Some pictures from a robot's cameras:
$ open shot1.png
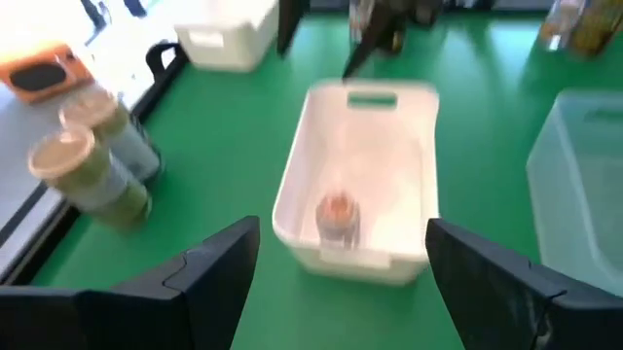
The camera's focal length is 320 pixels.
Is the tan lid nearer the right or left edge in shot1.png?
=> Left
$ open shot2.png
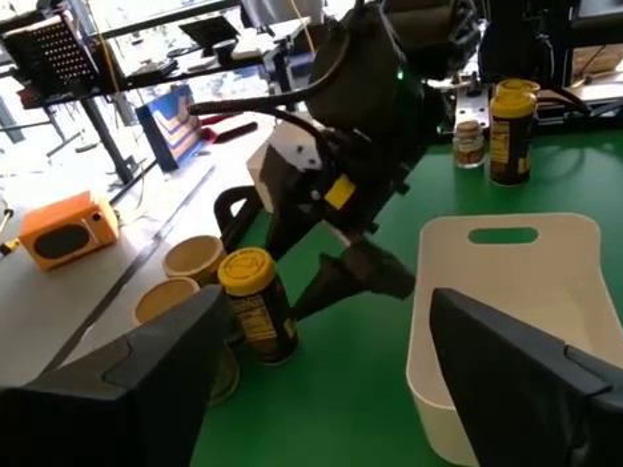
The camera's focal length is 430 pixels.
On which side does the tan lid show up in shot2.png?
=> Left
